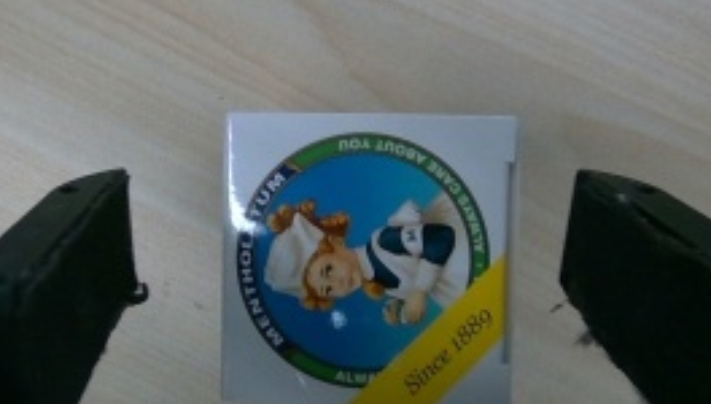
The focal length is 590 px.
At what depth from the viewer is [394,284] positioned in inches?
4.25

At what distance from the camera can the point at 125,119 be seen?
5.82 inches

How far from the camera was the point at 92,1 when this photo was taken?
0.14 meters

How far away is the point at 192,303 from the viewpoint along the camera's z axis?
152 mm

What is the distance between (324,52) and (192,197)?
0.05 metres

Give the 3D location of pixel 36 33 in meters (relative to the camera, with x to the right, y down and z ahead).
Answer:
(-0.085, -0.045, 0.145)

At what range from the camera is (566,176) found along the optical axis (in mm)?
155

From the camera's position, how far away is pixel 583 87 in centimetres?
15.3

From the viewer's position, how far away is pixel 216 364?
15.4 cm

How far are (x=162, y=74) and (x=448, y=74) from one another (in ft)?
0.24

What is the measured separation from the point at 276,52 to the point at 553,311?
0.320 feet

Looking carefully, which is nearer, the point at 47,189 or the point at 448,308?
the point at 448,308

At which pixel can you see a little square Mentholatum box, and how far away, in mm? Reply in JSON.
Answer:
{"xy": [370, 257], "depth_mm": 107}

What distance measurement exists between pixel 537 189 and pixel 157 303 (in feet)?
0.34

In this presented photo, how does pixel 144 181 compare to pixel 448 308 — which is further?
pixel 144 181

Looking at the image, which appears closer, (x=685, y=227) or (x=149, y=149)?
(x=685, y=227)

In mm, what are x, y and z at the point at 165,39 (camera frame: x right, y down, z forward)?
(-50, -43, 147)

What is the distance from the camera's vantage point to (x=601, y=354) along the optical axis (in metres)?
0.16
